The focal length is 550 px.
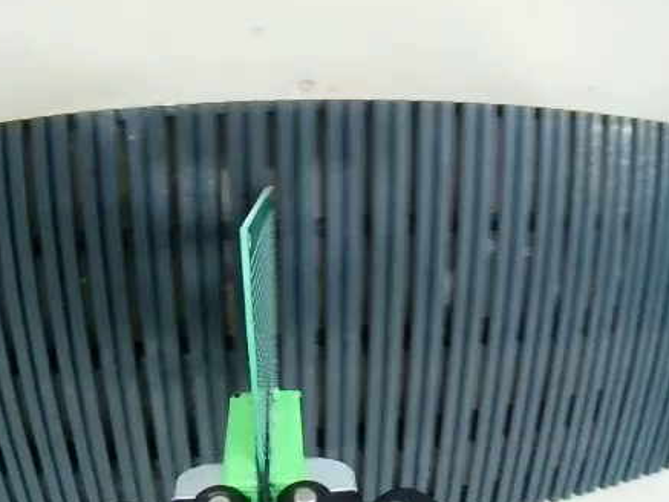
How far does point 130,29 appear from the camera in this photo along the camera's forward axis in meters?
0.177

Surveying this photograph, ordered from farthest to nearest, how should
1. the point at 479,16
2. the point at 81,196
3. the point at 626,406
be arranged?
the point at 626,406 → the point at 479,16 → the point at 81,196

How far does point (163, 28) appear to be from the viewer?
179mm

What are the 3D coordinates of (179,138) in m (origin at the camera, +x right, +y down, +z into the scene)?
(-0.048, -0.036, 0.169)

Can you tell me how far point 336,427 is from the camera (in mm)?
203

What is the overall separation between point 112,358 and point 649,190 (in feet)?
0.734

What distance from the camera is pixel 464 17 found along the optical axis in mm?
199

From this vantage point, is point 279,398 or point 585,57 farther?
point 585,57

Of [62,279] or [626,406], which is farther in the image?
[626,406]

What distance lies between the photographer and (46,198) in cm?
16.3

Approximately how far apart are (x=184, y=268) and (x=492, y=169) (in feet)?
0.368

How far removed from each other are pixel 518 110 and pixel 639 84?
0.271ft

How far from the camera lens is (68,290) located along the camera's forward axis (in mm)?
175

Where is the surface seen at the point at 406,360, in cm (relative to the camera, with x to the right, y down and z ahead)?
(2.7, 4.1, 20.6)

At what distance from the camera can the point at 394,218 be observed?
0.627ft

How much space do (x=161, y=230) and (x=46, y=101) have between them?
0.219ft

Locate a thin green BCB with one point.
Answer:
[261,293]

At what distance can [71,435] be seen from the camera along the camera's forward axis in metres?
0.186

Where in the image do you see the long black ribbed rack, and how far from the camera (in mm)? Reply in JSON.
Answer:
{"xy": [493, 323], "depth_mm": 207}
